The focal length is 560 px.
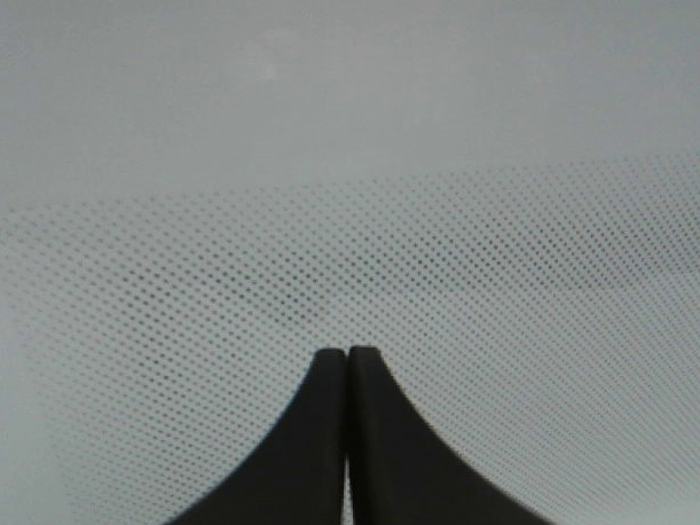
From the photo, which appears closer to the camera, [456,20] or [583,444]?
[456,20]

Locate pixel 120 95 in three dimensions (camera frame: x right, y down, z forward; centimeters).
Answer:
(-9.3, -6.7, 22.7)

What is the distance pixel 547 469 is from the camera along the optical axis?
0.354m

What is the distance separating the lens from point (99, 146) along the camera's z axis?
23.2 cm

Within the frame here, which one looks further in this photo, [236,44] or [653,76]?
[653,76]

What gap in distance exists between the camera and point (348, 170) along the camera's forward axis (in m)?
0.258

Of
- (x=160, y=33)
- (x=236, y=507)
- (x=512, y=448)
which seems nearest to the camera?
(x=236, y=507)

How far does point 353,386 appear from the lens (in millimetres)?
100

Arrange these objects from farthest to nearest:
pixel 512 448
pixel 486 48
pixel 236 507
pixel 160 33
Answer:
1. pixel 512 448
2. pixel 486 48
3. pixel 160 33
4. pixel 236 507

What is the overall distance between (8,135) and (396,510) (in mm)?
226

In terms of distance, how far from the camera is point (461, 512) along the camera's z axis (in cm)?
6.4

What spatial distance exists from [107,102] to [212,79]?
0.141 feet

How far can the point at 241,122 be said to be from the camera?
0.241 m

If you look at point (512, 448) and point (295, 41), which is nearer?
point (295, 41)

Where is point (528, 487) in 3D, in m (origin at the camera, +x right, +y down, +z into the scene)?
(0.110, 0.138, 0.358)

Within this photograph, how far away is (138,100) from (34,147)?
0.045 m

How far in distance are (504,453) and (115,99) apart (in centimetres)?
28.3

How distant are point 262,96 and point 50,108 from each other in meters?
0.084

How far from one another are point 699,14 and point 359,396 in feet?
0.880

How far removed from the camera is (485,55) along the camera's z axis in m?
0.249

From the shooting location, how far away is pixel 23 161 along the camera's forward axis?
0.749 ft

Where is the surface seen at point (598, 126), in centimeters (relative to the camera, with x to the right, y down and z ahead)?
(12.0, -6.6, 27.4)

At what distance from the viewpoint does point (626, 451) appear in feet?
1.185
